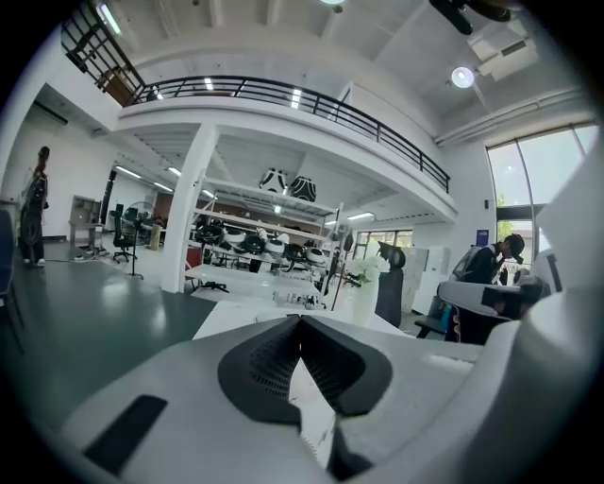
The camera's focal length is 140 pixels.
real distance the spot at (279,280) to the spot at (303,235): 0.94 m
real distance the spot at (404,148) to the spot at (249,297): 4.36 m
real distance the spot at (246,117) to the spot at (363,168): 1.83 m
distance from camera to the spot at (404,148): 2.28 m
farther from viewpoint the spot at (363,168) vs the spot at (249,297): the spot at (249,297)
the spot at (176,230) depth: 1.43 m
